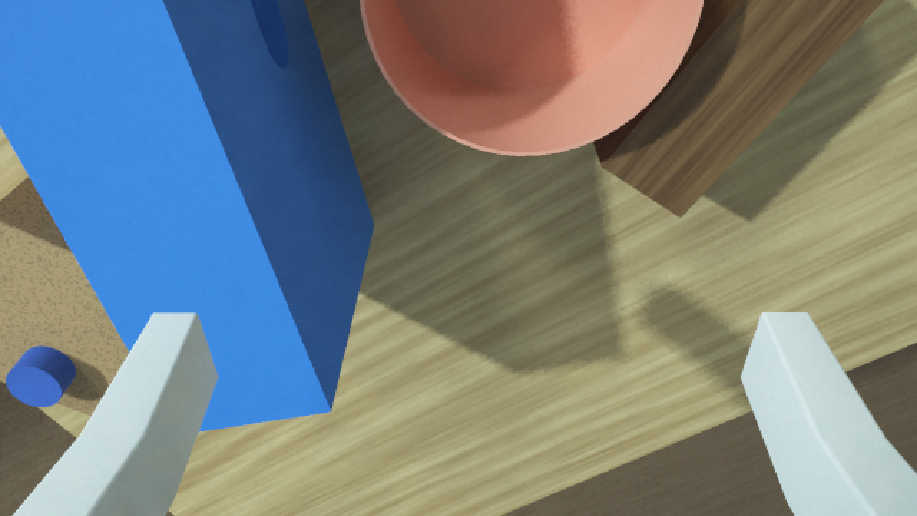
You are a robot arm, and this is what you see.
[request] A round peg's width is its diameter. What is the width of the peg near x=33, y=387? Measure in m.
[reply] 0.017
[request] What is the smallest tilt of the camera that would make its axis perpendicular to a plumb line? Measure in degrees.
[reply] 58
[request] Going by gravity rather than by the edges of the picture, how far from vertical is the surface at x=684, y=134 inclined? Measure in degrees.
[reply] 90
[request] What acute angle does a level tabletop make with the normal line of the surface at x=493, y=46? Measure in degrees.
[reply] 90
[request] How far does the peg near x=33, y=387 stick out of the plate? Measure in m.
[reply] 0.010
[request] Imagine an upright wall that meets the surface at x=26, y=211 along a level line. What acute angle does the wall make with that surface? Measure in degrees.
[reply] 0
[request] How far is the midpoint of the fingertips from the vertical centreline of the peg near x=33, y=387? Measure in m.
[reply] 0.158
